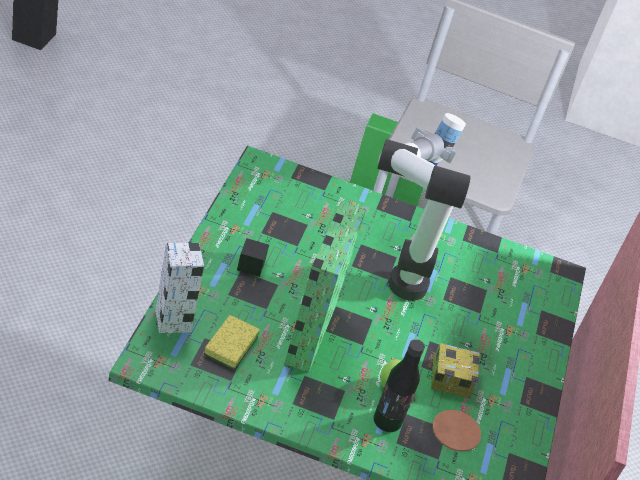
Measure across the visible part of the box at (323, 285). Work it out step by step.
Actual size ~ 35.4 cm
Edges: (298, 368), (349, 204)
Size in the image = sqrt((349 - 298)**2 + (368 - 204)**2) = 172 px
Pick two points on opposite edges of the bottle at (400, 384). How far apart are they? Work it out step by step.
Actual size ~ 6.0 cm
Edges: (387, 379), (415, 391)
Size in the image = sqrt((415 - 387)**2 + (391 - 379)**2) = 30 px
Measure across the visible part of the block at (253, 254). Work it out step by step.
Actual size ~ 7.5 cm
Edges: (248, 273), (257, 241)
Size in the image = sqrt((257 - 248)**2 + (273 - 241)**2) = 33 px
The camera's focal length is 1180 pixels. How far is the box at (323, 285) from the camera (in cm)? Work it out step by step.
Depth = focal length * actual size / size in the image = 1180 * 35.4 / 172 = 242.9 cm
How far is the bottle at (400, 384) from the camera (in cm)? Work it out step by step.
Depth = focal length * actual size / size in the image = 1180 * 6.0 / 30 = 236.0 cm
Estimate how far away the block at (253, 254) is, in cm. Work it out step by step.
Depth = focal length * actual size / size in the image = 1180 * 7.5 / 33 = 268.2 cm
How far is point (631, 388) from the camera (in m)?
2.20
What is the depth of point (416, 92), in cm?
478.4
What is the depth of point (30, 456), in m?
3.17
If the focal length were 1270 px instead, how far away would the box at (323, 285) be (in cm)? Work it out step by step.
Depth = focal length * actual size / size in the image = 1270 * 35.4 / 172 = 261.4 cm
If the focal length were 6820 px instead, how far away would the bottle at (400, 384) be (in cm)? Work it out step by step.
Depth = focal length * actual size / size in the image = 6820 * 6.0 / 30 = 1364.0 cm
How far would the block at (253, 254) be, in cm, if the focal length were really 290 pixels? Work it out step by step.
Depth = focal length * actual size / size in the image = 290 * 7.5 / 33 = 65.9 cm
